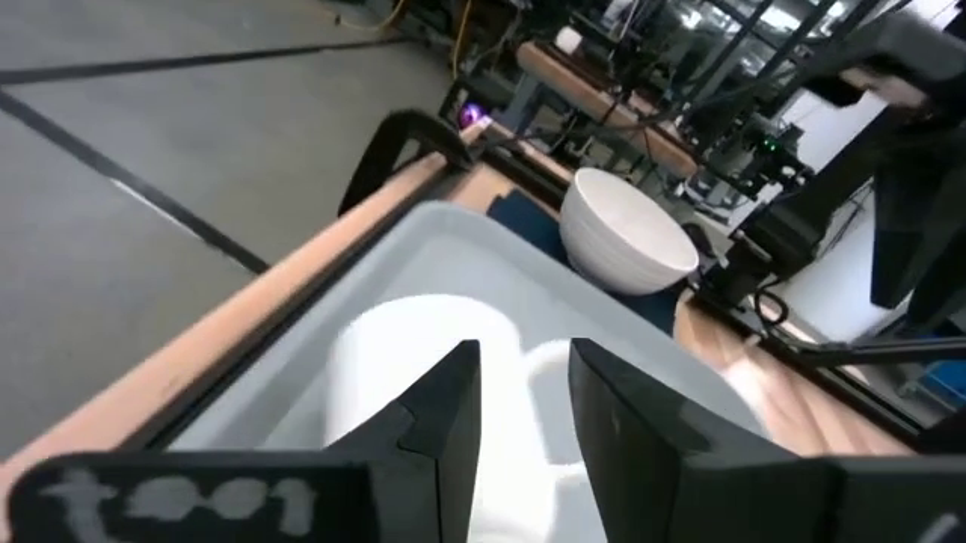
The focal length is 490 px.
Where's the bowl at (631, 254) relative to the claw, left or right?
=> right
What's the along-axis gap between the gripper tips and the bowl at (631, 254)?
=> 319 millimeters
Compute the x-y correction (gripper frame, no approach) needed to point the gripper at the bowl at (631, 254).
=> 118 millimeters to the right and 74 millimeters down
